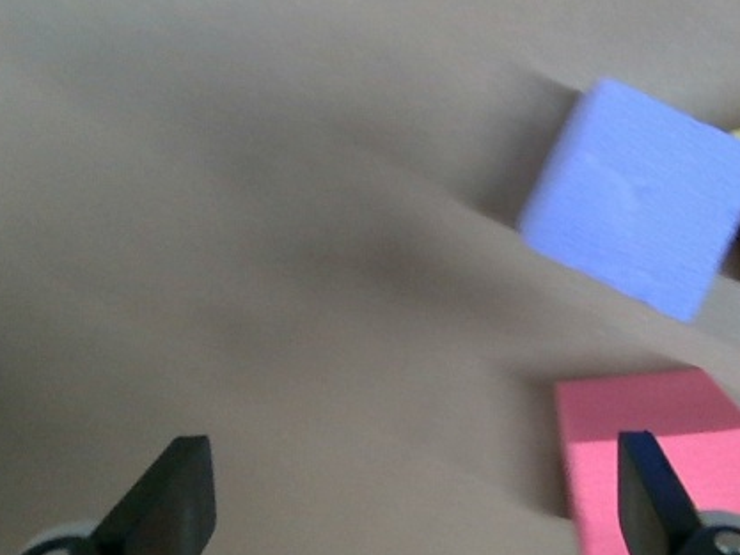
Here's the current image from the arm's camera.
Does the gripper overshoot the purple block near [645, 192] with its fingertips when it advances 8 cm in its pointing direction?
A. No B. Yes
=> B.
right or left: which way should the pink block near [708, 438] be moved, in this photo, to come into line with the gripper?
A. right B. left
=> B.
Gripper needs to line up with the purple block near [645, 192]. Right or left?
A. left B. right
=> B.
